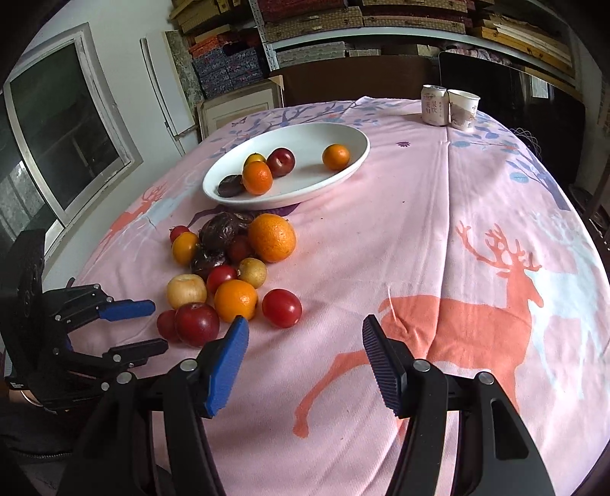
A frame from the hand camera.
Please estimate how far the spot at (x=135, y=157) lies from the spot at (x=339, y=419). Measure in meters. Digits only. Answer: 1.58
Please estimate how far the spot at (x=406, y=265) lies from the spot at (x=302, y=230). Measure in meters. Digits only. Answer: 0.11
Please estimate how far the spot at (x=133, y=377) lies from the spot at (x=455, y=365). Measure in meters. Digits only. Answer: 0.18
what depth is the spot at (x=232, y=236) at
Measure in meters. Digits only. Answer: 0.21
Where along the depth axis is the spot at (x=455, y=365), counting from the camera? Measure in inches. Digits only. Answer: 5
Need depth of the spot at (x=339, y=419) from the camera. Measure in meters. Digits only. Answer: 0.12
